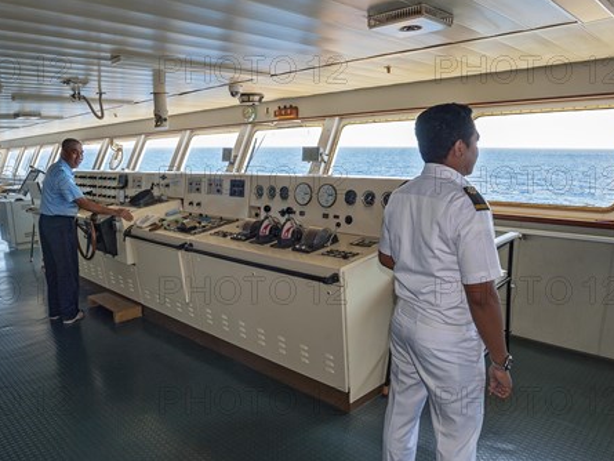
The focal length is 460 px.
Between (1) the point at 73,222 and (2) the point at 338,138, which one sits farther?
(2) the point at 338,138

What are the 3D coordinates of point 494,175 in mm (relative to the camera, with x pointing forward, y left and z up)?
(4186, -1687, 487)

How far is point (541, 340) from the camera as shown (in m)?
3.55

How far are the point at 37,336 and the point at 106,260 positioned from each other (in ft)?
3.20

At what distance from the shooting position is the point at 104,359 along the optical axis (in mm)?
3253

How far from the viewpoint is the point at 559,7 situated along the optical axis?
2266mm

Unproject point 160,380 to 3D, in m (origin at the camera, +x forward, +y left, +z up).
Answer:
(2.96, 0.97, -0.99)

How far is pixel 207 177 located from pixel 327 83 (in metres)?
1.62

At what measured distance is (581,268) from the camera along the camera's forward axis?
3.32 m

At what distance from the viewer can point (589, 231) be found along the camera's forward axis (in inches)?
129

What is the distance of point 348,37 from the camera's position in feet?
9.48

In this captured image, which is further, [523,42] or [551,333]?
[551,333]

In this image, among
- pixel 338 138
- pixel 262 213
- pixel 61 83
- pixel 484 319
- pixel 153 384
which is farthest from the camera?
pixel 338 138

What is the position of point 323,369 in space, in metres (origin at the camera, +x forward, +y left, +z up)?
(2.58, -0.09, -0.79)

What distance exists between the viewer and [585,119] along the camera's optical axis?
12.0 feet

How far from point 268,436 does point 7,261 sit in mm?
5672

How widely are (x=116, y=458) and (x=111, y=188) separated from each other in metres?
3.46

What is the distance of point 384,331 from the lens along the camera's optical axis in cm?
270

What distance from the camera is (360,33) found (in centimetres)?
279

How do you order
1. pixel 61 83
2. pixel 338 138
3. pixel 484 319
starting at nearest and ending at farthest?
pixel 484 319 < pixel 61 83 < pixel 338 138

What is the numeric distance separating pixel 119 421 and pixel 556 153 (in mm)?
3886

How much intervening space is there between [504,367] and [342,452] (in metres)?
1.08

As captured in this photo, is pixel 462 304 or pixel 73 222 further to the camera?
pixel 73 222
